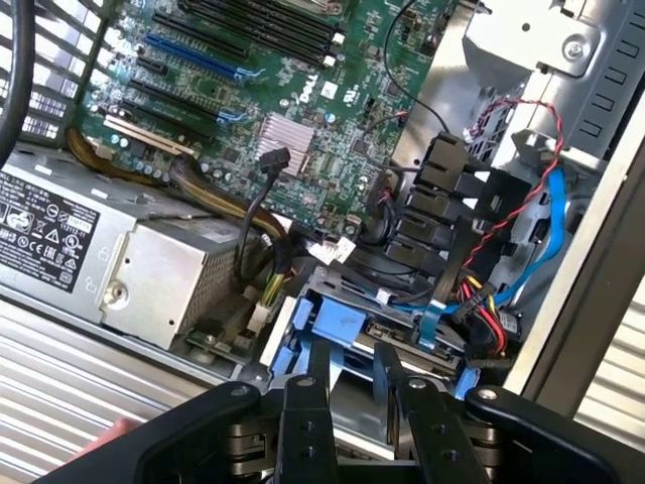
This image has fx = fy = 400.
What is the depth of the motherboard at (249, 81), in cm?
36.9
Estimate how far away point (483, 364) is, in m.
0.22
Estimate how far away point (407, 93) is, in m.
0.34
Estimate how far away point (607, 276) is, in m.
0.21
